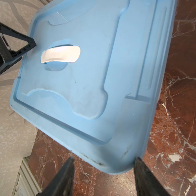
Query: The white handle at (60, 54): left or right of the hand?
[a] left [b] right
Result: a
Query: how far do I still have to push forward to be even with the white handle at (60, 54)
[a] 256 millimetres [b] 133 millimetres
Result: b
